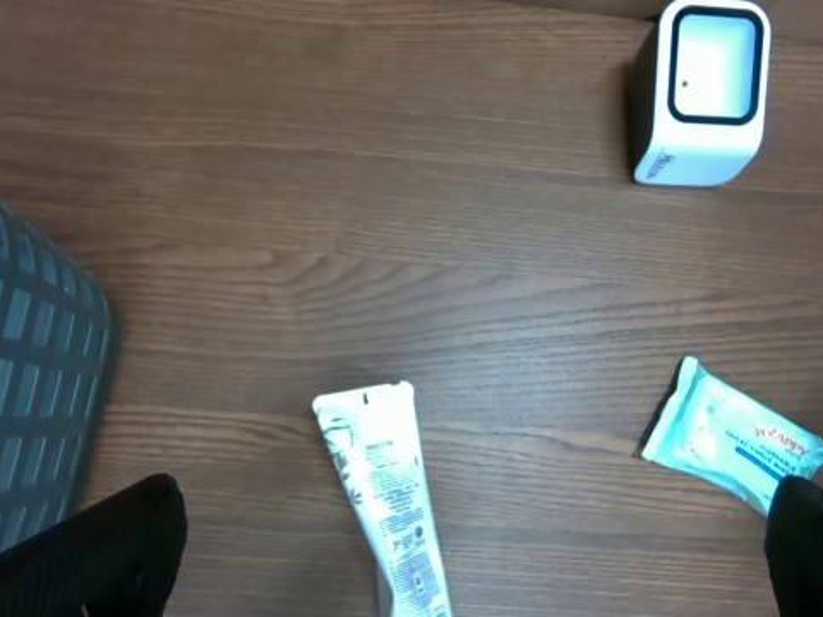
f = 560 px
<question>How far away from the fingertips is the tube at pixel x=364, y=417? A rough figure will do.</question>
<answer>The tube at pixel x=364, y=417 is located 12 inches from the end effector's fingertips.</answer>
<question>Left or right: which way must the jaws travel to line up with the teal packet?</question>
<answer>For alignment with the teal packet, the direction of travel is right.</answer>
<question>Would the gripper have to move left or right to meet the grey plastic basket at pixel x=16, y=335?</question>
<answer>Compared with the jaws, the grey plastic basket is off to the left.</answer>
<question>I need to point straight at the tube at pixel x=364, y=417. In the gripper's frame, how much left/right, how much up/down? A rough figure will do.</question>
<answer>The sideways and vertical offset from the gripper's axis to the tube at pixel x=364, y=417 is 3 inches to the left and 6 inches down.</answer>
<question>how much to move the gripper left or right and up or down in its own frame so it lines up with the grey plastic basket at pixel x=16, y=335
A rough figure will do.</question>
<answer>Aligning the claw with the grey plastic basket at pixel x=16, y=335 in the tool frame takes 9 inches to the left and 2 inches down.</answer>
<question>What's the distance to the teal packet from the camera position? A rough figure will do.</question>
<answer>The camera's distance to the teal packet comes out to 16 inches.</answer>
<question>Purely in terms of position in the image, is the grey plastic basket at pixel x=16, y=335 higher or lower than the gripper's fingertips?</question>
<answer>In the image, the grey plastic basket at pixel x=16, y=335 appears higher than the gripper's fingertips.</answer>
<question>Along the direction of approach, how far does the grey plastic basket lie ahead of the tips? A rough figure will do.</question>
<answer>The approach depth from the fingertips to the grey plastic basket is about 6 inches.</answer>
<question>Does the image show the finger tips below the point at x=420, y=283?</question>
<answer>Yes.</answer>
